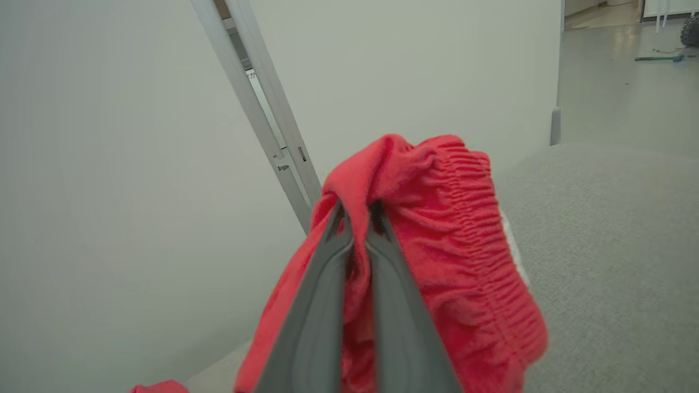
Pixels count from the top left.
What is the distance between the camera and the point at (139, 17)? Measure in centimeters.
40.8 cm
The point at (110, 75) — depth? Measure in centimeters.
41.1 cm
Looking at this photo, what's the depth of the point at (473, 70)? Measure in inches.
27.0 in
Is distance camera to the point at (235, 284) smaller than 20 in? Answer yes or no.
no
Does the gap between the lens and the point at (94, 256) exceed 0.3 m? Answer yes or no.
yes
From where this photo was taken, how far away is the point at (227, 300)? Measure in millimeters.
609 mm
